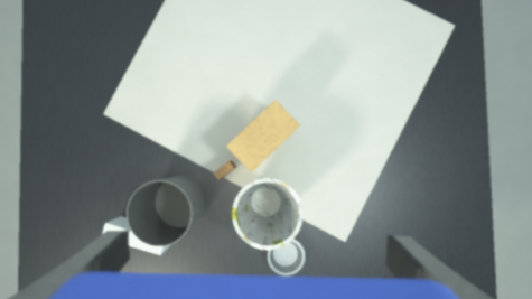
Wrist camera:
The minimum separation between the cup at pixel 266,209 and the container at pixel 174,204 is 0.05m.
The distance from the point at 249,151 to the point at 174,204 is 0.19m.
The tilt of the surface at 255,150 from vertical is 90 deg.
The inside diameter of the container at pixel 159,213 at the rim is 0.08m.
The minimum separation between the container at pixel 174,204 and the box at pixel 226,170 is 0.04m.
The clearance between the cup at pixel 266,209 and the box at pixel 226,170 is 0.03m.
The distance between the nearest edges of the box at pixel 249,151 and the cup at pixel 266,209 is 0.01m.
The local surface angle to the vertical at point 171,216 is 89 deg.
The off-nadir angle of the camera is 2 deg.
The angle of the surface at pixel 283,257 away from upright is 90 deg.
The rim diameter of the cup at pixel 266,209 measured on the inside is 0.08m.
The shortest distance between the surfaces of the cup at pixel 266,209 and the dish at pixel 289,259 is 0.03m.
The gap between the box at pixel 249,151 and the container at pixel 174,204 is 0.08m.
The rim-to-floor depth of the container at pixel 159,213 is 0.13m.
